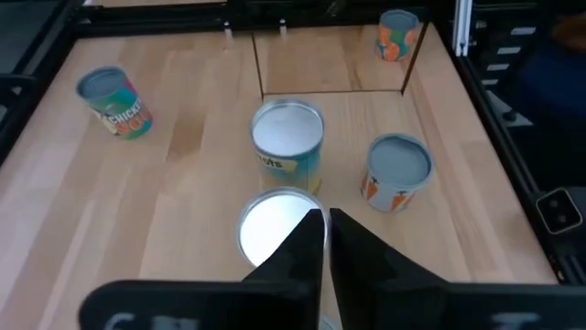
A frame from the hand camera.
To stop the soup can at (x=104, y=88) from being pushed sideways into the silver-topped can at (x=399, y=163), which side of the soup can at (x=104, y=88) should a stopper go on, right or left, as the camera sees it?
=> Right.
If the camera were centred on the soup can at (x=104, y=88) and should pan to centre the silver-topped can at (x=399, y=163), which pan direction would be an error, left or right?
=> Left.
